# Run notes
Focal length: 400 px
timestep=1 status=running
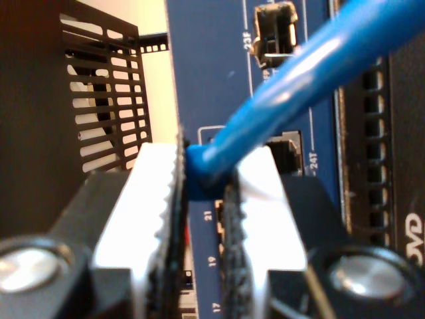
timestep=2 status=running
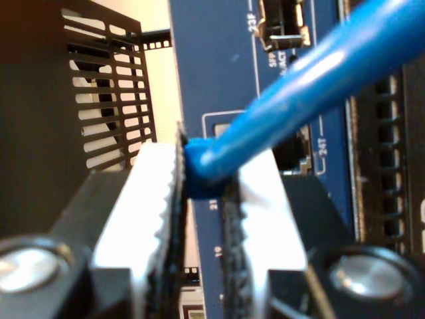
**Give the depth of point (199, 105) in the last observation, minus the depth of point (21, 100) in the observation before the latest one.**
-18.0 centimetres

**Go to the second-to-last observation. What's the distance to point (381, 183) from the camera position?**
9.9 centimetres

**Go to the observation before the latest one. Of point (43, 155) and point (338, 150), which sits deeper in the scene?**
point (43, 155)

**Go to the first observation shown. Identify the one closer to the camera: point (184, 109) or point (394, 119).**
point (394, 119)

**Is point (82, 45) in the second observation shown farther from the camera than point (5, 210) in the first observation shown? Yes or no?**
yes

